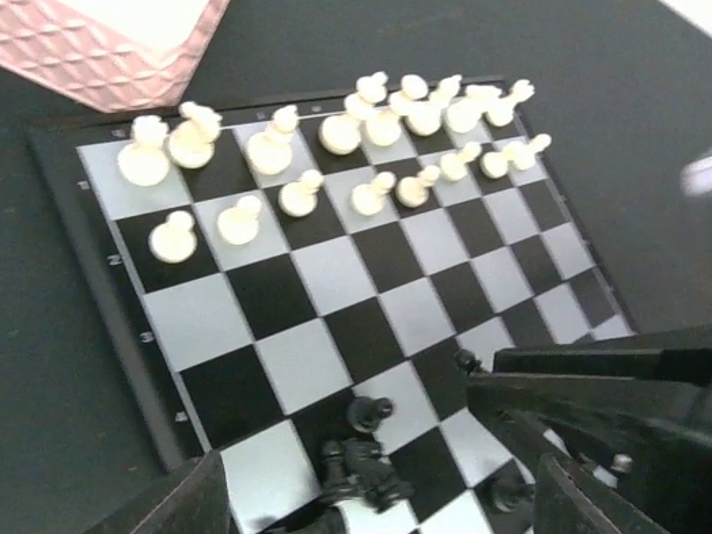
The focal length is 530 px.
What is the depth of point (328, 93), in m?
0.273
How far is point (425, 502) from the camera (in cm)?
22.4
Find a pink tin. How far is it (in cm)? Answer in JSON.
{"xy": [113, 41], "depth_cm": 19.4}
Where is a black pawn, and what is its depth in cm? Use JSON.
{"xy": [367, 412], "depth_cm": 21.8}
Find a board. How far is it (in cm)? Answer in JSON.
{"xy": [249, 344], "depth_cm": 21.0}
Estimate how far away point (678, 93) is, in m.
0.511
